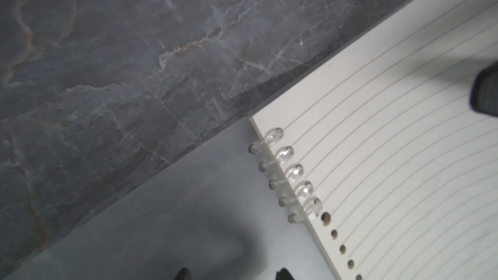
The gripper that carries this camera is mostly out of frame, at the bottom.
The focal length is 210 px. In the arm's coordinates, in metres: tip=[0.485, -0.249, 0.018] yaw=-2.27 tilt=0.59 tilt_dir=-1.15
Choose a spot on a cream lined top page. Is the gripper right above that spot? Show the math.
Cream lined top page: at (425, 174)
Going straight down, the gripper lands at: (229, 266)
Offset right in the picture ≈ 0.101 m
Offset up in the picture ≈ 0.042 m
Picture right, in the arm's axes = (cos(yaw), sin(yaw)) = (cos(-2.27), sin(-2.27)) = (-0.644, -0.765)
Picture up, in the arm's axes = (-sin(yaw), cos(yaw)) = (0.765, -0.644)
Move = offset right × picture right + offset up × picture up = 0.101 × (-0.644, -0.765) + 0.042 × (0.765, -0.644) = (-0.033, -0.104) m
Goal = tip + move = (0.485, -0.249) + (-0.033, -0.104) = (0.452, -0.353) m
Length of the move = √((-0.033)² + (-0.104)²) = 0.109 m
Lined up (within 0.02 m)? 0.109 ≥ 0.02, so no
